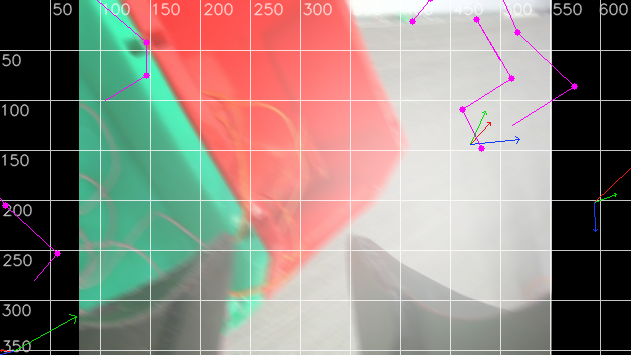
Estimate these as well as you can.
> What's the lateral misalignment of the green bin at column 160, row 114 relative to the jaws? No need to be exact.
Left by 2 inches
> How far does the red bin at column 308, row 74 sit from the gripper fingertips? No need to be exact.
5 inches
